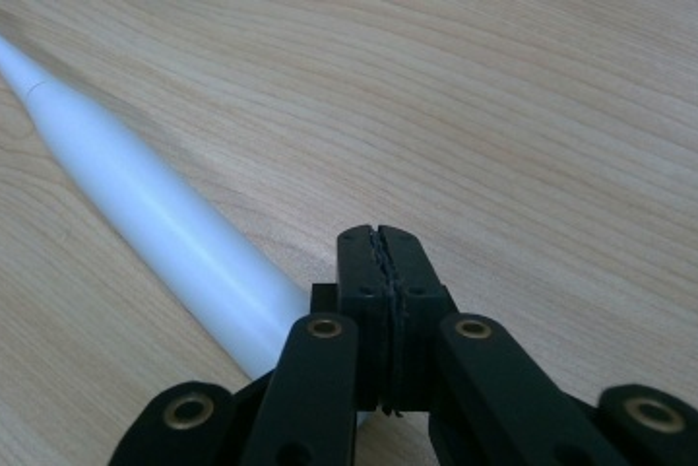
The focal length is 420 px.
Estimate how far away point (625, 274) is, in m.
0.124
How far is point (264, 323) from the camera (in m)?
0.093
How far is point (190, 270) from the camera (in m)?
0.122
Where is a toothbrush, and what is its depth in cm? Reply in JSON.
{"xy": [241, 296], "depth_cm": 9.6}
